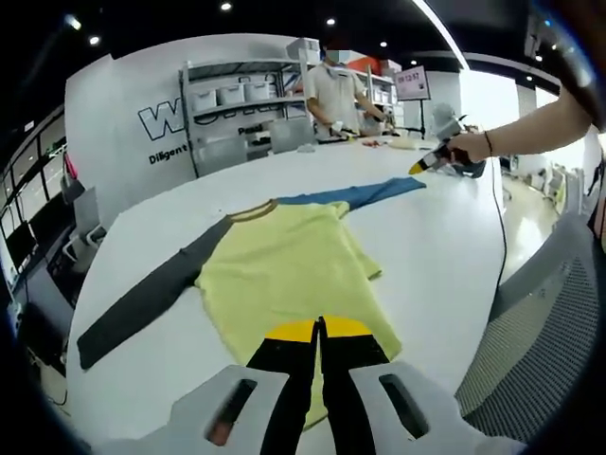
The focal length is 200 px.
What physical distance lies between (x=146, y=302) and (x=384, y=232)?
1.393ft

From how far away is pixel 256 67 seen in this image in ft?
6.57

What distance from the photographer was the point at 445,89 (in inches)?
134.67

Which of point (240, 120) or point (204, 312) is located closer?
point (204, 312)

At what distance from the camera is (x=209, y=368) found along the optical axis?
0.15 m

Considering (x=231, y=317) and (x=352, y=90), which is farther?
(x=352, y=90)

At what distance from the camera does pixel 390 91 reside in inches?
142.62

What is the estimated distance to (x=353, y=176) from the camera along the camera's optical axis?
626mm

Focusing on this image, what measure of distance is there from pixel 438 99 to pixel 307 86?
15.357 ft

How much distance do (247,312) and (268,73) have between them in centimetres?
328.8

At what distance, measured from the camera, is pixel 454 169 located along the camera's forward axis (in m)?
0.60

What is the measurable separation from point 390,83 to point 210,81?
3.65 metres

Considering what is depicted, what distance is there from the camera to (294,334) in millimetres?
87

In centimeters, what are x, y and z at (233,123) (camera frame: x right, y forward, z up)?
(-102.6, 237.4, 142.1)

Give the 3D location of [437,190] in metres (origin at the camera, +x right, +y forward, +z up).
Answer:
(0.377, 0.489, 0.107)

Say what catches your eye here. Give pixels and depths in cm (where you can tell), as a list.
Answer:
- yellow garment (289,275): 26.9 cm
- blue sleeve (365,193): 48.0 cm
- white table (445,246): 28.1 cm
- grey sleeve (142,308)
- mesh chair (540,351)

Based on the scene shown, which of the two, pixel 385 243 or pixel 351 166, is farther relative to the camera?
pixel 351 166

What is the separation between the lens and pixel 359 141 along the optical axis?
139.3cm
